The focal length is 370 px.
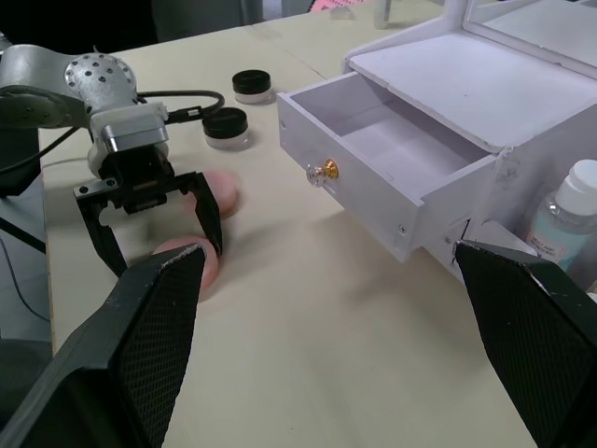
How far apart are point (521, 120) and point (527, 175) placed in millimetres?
35

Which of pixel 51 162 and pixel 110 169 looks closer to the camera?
pixel 110 169

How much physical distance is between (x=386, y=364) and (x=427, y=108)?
17.7cm

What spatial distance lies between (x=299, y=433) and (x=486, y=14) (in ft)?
1.288

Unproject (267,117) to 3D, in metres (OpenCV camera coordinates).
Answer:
(-0.041, -0.135, 0.483)

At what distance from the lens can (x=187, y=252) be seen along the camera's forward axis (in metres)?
0.091

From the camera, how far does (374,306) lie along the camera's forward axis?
11.16 inches

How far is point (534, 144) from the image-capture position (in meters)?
0.219

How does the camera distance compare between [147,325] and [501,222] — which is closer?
[147,325]

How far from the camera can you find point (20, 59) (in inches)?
11.61

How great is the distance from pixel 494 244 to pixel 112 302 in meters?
0.251

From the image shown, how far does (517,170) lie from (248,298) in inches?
8.22

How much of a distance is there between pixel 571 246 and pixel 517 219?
0.052 m

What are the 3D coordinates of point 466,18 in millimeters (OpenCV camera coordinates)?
(156, -186, 337)

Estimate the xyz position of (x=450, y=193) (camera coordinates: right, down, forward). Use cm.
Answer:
(8.5, -1.5, 20.6)

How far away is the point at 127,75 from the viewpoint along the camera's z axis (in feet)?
1.070

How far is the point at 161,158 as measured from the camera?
29.7 centimetres

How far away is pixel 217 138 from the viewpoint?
42.2 cm

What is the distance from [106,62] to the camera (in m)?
0.316

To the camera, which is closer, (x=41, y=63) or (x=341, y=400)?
(x=341, y=400)

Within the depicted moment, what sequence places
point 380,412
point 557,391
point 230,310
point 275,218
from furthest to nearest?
point 275,218, point 230,310, point 380,412, point 557,391

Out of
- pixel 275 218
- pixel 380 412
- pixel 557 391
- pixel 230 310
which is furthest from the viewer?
pixel 275 218

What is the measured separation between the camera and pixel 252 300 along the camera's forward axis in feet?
0.954
